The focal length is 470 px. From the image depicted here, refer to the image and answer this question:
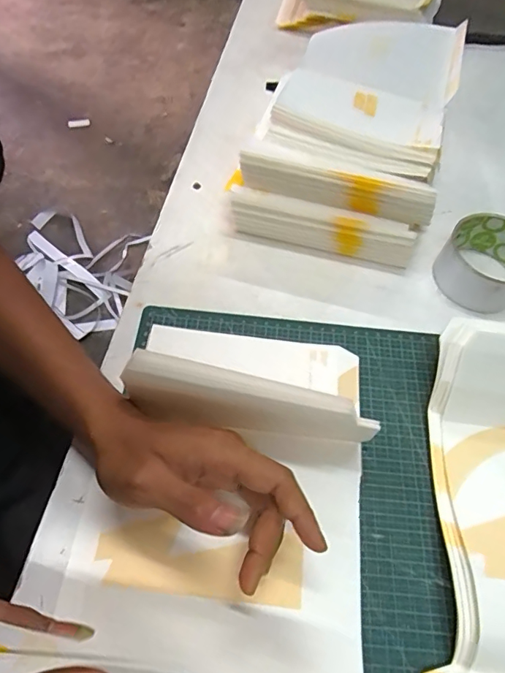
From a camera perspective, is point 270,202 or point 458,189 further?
point 458,189

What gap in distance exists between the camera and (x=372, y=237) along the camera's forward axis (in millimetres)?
434

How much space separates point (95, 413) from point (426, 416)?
24.9cm

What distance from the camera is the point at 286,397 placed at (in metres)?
0.295

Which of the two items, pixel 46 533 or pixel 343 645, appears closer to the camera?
pixel 343 645

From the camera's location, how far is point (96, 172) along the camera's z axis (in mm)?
1627

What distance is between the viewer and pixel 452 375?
35.7 centimetres

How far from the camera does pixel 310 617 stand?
0.298 metres

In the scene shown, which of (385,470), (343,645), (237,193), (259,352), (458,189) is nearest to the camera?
(343,645)

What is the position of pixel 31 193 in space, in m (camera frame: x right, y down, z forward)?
(-0.745, -0.482, 1.571)

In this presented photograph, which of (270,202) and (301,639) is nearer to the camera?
(301,639)

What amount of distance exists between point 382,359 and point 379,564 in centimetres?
16.0

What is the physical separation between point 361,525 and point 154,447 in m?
0.162

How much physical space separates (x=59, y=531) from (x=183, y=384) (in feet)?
0.442

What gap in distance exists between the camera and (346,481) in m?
0.343

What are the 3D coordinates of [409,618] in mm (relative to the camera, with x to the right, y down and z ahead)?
(101, 182, 308)

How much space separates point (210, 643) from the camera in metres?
0.285

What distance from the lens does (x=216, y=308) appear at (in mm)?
421

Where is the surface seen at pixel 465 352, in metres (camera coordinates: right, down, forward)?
(0.156, 0.012, 0.347)

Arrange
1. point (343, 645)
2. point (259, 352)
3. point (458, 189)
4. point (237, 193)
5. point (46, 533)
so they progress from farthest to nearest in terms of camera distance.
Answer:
point (458, 189) > point (237, 193) > point (259, 352) > point (46, 533) > point (343, 645)

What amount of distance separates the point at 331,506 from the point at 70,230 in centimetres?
123.1

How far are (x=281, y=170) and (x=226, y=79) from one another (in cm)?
30.7

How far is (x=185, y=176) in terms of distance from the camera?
515 mm
